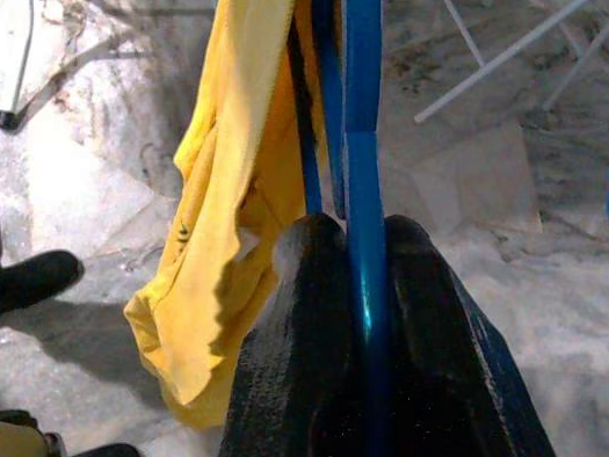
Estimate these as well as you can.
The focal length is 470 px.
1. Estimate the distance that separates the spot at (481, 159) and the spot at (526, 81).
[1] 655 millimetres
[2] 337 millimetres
2
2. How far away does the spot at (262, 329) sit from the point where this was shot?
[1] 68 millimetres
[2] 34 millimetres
1
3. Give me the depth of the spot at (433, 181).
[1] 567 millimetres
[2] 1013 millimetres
2
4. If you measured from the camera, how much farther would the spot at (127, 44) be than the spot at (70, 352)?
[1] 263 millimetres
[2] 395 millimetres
1
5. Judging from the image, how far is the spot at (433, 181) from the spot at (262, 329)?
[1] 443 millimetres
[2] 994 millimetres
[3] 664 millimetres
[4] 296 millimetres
2
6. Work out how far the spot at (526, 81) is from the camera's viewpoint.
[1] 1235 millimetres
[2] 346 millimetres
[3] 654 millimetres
1
